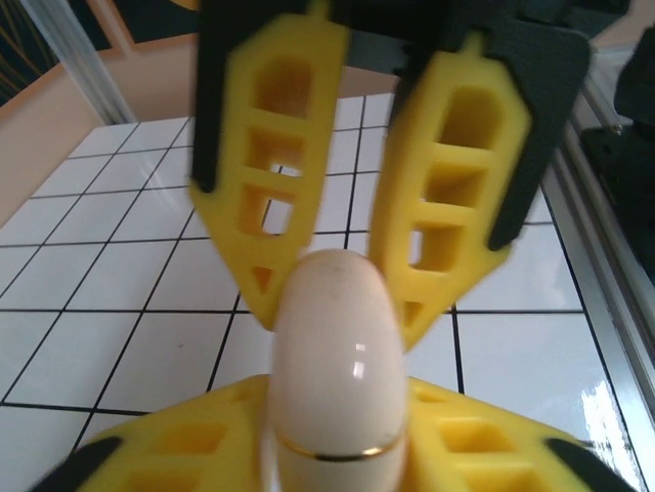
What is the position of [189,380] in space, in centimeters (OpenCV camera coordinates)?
(-11.5, 11.3, 34.3)

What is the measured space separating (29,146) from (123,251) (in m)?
0.297

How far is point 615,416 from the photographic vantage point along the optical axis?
263mm

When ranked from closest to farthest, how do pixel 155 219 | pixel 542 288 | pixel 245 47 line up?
pixel 245 47, pixel 542 288, pixel 155 219

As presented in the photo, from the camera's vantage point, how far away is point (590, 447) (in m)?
0.254

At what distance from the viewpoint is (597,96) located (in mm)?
501

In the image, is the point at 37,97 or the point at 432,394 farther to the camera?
the point at 37,97

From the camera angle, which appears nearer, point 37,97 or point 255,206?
point 255,206

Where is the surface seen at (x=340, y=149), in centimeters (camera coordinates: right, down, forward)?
(1.9, -13.1, 53.4)

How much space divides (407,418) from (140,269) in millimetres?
445

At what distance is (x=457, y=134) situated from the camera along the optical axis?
0.281 feet

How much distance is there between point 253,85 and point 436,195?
0.156 ft

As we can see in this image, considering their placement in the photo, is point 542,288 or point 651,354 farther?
point 542,288

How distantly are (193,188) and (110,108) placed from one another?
0.806 metres

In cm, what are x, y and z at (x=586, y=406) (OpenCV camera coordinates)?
(17.6, 10.6, 27.0)

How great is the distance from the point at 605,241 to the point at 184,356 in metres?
0.391

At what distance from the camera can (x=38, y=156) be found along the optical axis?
626mm

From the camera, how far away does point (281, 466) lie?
6.0 centimetres

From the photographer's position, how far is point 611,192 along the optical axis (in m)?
0.386

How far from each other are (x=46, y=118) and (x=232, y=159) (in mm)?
737

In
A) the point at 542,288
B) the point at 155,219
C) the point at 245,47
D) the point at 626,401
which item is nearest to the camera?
the point at 245,47

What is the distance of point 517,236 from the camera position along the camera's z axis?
79 millimetres

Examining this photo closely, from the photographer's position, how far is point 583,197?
1.319ft
